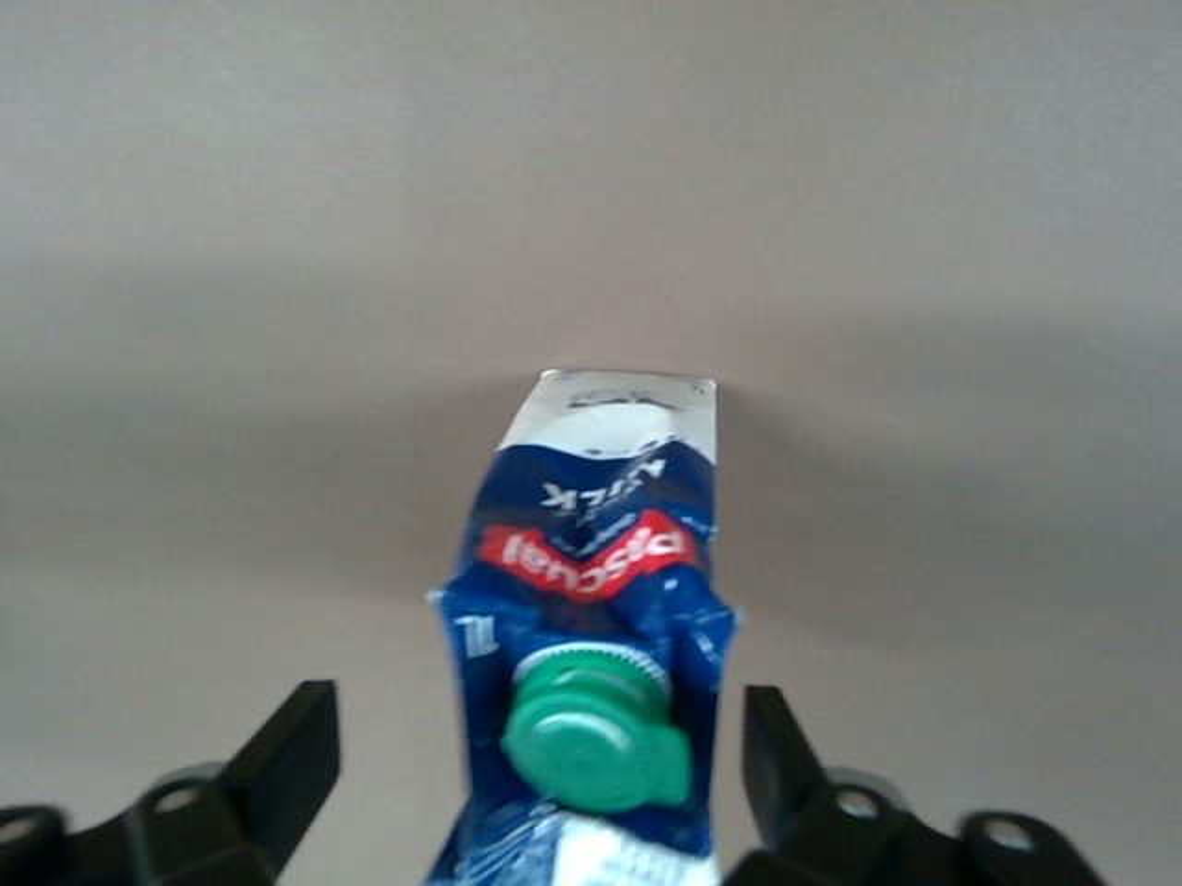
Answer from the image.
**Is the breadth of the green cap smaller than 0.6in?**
No

